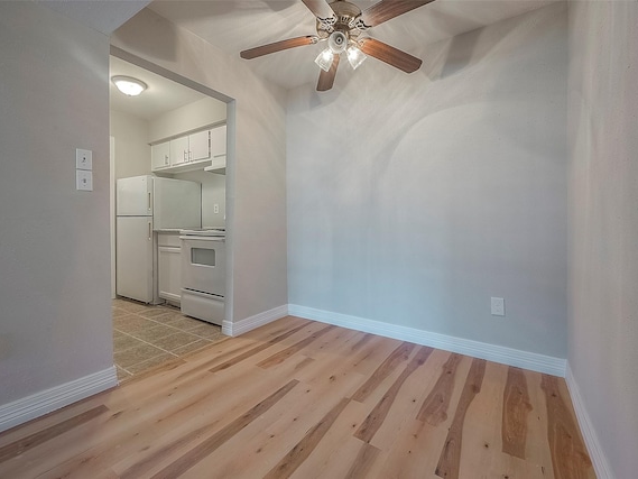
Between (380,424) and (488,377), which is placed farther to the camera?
(488,377)

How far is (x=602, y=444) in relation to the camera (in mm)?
1069

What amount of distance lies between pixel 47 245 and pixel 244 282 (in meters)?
1.38

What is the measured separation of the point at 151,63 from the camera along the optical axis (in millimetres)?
1919

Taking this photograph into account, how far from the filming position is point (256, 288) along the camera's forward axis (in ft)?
8.87

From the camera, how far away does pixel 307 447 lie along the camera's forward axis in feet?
4.09

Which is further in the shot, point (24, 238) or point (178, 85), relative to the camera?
point (178, 85)

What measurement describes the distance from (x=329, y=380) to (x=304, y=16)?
2.35 m

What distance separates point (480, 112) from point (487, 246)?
0.93m

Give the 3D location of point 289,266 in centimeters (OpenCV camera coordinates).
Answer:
(-31, 28, 305)

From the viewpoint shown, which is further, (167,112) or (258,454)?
(167,112)

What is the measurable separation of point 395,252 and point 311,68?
5.83 feet

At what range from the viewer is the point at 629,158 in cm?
89

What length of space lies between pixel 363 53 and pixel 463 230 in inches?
55.1

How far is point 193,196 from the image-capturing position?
3942mm

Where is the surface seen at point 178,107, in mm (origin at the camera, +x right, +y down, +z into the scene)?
(-1768, -1669, 3667)

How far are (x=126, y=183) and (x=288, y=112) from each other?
90.9 inches

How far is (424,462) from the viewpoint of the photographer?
1164 millimetres

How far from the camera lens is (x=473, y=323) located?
6.84 feet

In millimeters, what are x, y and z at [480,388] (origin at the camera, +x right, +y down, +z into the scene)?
(942, 870, 1685)

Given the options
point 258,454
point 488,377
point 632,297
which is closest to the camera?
point 632,297

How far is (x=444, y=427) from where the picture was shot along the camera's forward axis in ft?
4.47

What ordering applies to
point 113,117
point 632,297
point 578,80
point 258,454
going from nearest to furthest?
point 632,297, point 258,454, point 578,80, point 113,117
